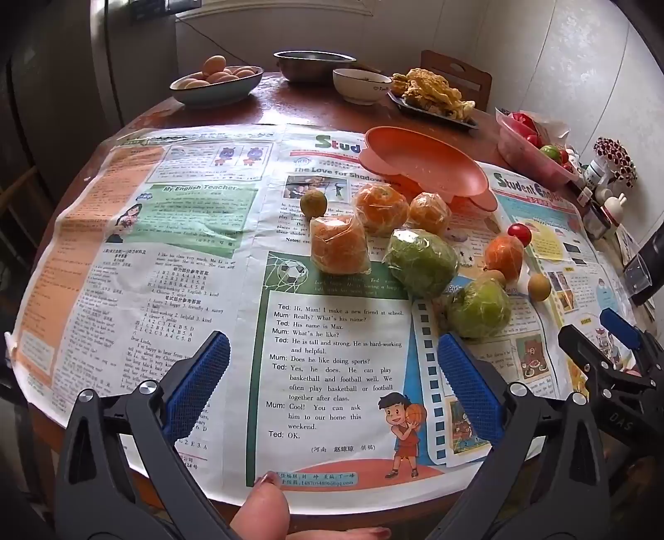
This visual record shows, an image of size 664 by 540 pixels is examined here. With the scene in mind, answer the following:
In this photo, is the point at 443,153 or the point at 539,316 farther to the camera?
the point at 443,153

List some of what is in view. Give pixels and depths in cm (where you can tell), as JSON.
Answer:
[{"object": "red cherry tomato", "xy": [520, 234]}, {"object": "metal bowl", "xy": [313, 65], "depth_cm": 39.9}, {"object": "orange plate", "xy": [428, 166], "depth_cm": 28.9}]

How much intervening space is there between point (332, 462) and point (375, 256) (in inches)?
5.79

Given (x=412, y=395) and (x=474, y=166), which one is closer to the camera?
(x=412, y=395)

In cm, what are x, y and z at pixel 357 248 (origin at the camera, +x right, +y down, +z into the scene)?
(1.6, -1.1, 15.8)

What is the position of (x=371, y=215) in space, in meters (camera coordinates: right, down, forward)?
(0.031, -0.039, 0.194)

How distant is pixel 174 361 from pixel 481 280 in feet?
0.678

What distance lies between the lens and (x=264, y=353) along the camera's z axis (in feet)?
0.463

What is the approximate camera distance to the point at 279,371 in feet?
0.447

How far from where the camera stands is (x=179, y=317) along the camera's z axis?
0.476ft

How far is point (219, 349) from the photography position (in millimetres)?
96

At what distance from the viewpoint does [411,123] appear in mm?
390

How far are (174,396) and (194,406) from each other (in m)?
0.012

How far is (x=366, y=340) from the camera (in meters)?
0.155

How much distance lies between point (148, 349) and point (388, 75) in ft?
4.678

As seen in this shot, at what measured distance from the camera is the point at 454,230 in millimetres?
228

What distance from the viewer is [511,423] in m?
0.047

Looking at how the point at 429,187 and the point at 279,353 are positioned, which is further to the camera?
the point at 429,187
